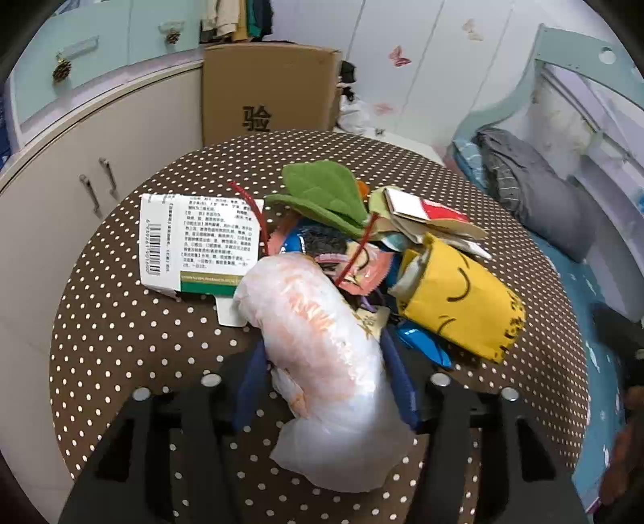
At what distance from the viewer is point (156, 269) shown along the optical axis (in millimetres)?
118

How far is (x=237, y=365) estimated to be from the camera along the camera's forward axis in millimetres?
85

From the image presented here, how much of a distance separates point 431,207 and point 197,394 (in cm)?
23.4

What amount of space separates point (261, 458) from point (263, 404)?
0.030m

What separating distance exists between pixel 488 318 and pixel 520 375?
9.4 cm

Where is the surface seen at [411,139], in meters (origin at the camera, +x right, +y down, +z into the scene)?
(0.554, -0.823, 1.350)

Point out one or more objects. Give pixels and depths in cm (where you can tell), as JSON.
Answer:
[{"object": "flattened white medicine box", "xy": [197, 238], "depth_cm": 12.1}, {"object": "green felt leaf", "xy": [322, 193], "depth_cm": 17.1}, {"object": "red-and-white carton", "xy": [427, 209], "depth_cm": 21.3}, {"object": "grey pillow", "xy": [556, 209]}, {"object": "yellow packet", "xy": [459, 298], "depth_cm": 12.1}, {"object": "brown polka-dot table", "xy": [133, 331], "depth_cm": 11.8}]

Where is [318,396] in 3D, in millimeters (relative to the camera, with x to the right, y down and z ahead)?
(-2, 51, 91)

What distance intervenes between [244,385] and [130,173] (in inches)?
27.46

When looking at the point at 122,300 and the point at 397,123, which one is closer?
the point at 122,300

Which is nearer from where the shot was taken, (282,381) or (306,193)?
(282,381)

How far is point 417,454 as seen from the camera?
106 millimetres

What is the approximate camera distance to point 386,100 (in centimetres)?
118.4

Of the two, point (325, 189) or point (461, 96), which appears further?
point (461, 96)

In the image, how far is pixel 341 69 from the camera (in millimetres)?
939

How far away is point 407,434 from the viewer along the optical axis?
0.271ft

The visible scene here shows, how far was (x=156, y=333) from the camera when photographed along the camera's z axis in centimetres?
12.2

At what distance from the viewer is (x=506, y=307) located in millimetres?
122
